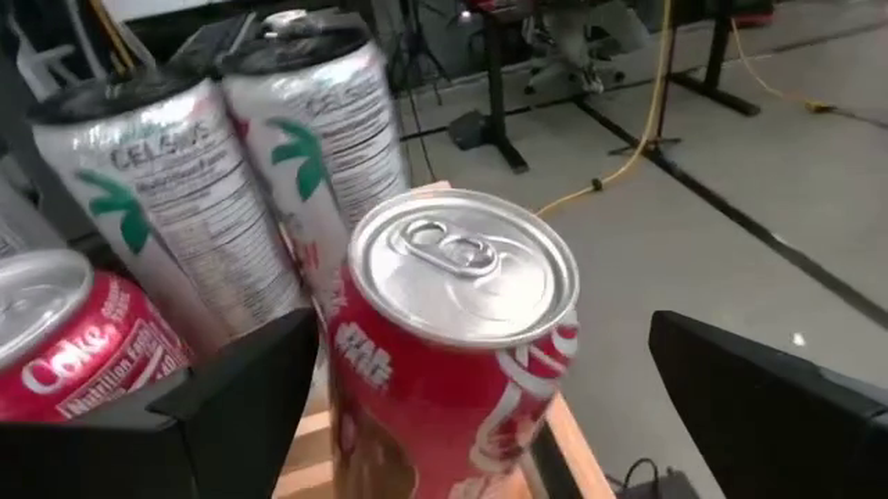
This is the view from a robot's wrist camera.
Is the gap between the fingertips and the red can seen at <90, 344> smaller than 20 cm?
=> Yes
